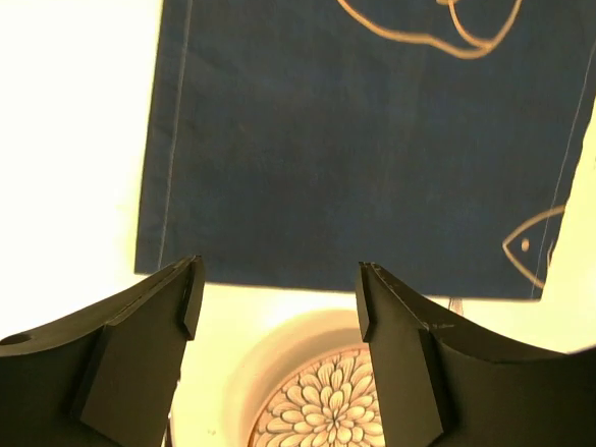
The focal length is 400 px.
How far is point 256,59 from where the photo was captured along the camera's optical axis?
0.33 meters

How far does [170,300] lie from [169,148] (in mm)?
224

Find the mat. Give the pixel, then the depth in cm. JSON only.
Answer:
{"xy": [365, 138], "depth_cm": 37.1}

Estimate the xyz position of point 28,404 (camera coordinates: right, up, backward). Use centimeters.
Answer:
(-4.0, -2.7, -5.8)

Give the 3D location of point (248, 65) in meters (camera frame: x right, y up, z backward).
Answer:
(-0.041, 0.128, -0.325)

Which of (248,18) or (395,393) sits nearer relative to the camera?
(395,393)

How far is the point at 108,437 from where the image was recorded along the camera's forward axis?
0.269 feet

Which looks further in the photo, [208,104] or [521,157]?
[521,157]

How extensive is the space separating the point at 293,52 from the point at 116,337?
0.992 ft

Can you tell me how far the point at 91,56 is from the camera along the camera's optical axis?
289 mm

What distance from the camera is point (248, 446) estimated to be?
1.171ft

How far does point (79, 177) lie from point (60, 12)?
0.12 meters

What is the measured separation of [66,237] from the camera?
309 millimetres

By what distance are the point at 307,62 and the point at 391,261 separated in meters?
0.21

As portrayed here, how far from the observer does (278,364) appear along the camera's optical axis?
0.39 meters

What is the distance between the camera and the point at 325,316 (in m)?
0.40

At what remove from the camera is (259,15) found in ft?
1.05

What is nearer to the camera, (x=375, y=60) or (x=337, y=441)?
(x=375, y=60)
